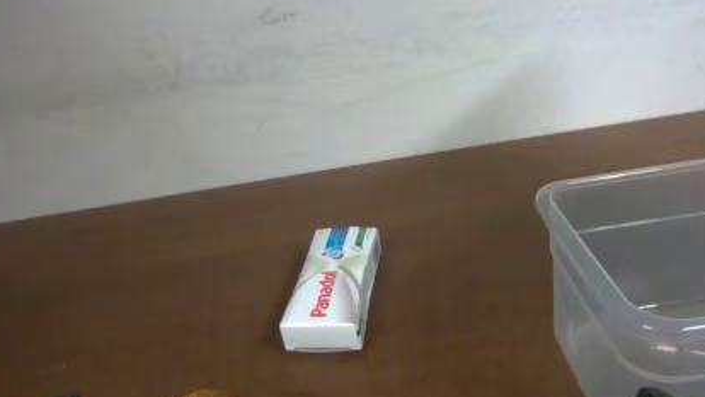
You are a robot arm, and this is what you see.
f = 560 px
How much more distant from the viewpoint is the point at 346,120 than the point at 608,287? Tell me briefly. Approximately 0.377 m.
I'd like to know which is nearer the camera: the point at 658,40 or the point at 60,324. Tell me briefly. The point at 60,324.
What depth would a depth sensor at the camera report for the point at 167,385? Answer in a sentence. I'd say 0.354 m.
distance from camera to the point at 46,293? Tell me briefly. Approximately 0.479 m.
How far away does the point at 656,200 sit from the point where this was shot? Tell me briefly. Roughly 0.313 m.
